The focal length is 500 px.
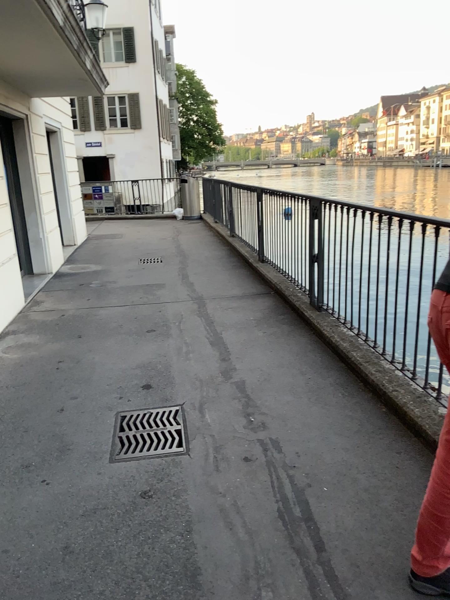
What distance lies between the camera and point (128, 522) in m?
2.13

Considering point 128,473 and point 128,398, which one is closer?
point 128,473

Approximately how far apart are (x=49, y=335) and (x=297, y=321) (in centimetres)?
229

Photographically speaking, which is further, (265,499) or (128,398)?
(128,398)

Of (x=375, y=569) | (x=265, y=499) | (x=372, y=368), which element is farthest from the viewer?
(x=372, y=368)

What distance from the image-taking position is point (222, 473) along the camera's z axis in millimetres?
2439

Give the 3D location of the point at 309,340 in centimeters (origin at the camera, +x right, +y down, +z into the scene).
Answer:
(71, 35, 423)

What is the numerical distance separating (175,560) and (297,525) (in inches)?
20.3

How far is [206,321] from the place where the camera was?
470 centimetres

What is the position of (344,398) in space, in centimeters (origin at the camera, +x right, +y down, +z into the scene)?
(75, 63, 314)

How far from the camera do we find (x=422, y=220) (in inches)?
107

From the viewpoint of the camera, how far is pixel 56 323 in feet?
15.8

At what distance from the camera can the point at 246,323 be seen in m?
4.62

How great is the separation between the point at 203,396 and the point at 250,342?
999 mm

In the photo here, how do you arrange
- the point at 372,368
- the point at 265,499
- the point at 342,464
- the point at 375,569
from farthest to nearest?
the point at 372,368 > the point at 342,464 > the point at 265,499 > the point at 375,569

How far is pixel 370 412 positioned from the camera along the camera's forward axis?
9.68 feet

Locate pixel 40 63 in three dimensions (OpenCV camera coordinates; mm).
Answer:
(-1716, -2167, 4598)

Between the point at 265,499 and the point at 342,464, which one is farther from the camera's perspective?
the point at 342,464

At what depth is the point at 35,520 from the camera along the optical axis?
7.11ft

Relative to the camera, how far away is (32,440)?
2.80 m

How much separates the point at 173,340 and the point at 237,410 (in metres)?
1.35

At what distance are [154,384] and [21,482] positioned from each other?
1.19 meters

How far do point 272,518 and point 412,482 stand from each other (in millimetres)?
692
